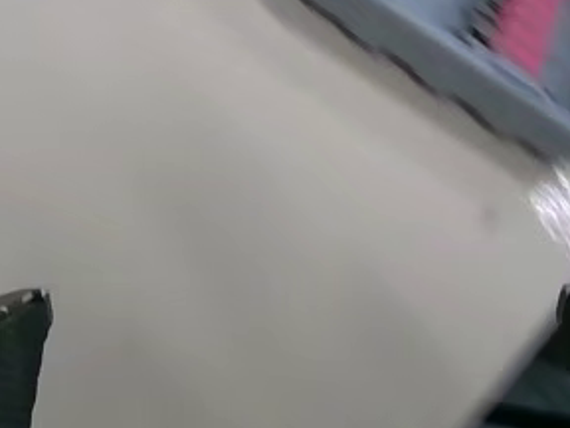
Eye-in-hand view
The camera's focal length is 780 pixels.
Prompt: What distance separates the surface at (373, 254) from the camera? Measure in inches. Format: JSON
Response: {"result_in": 8.6}

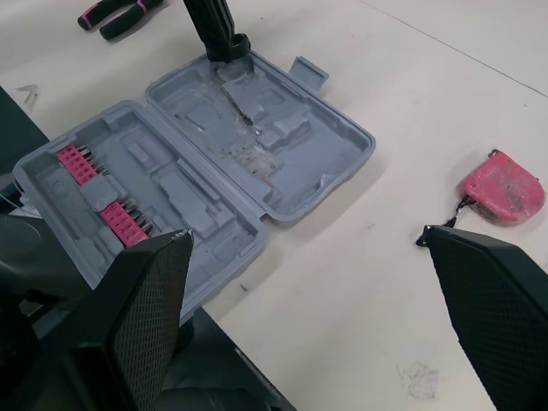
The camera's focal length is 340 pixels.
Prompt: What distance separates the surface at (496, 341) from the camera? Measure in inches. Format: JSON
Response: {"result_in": 2.8}

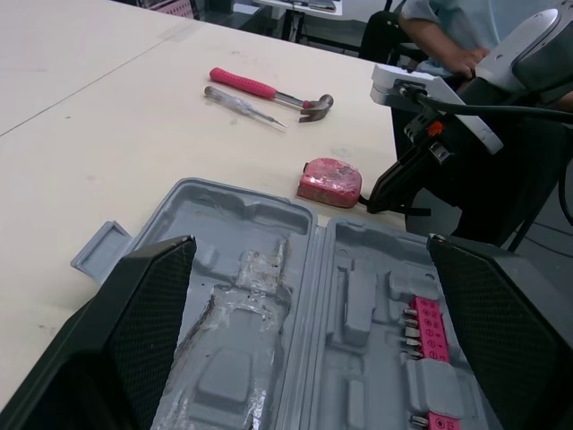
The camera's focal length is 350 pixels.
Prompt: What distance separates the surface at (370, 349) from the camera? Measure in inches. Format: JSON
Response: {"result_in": 8.9}

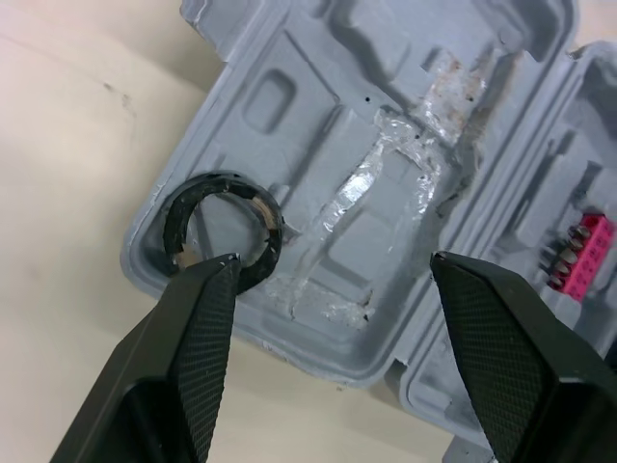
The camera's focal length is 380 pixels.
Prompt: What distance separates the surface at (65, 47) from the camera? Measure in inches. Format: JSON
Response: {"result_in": 5.4}

